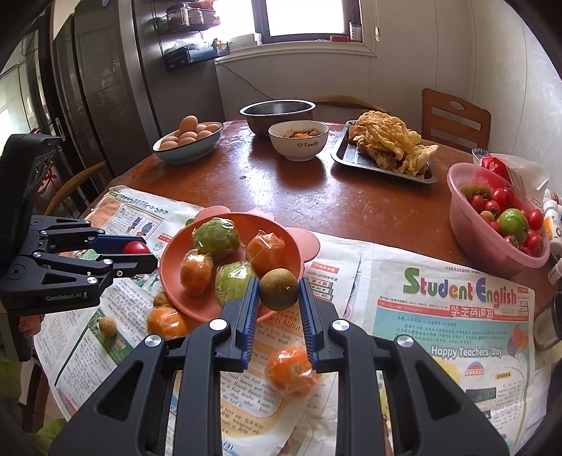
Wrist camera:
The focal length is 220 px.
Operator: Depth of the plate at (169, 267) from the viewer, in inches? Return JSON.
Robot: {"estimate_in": 8.4}
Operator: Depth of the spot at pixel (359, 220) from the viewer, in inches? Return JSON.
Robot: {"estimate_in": 10.6}
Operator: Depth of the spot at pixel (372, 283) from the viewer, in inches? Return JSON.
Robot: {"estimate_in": 7.8}
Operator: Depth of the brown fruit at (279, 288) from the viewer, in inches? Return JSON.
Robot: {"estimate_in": 4.3}
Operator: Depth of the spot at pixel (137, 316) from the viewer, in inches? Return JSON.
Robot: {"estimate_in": 7.5}
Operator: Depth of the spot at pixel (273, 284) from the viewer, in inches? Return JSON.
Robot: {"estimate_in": 4.4}
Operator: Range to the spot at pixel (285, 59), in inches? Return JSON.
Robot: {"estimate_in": 35.3}
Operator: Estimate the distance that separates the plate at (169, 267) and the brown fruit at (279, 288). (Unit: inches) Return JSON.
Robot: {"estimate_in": 6.3}
